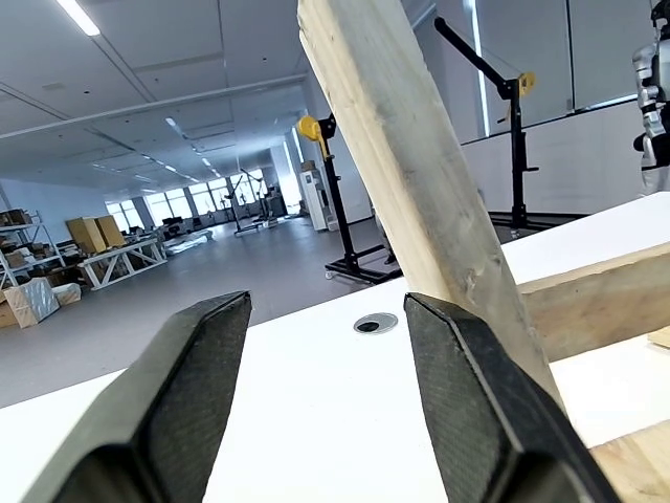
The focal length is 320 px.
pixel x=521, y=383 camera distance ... 56 mm
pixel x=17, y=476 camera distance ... 296 mm
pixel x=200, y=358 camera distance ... 67 mm
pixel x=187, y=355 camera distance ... 63 mm
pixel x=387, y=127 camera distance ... 98 mm
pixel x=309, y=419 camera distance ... 277 mm
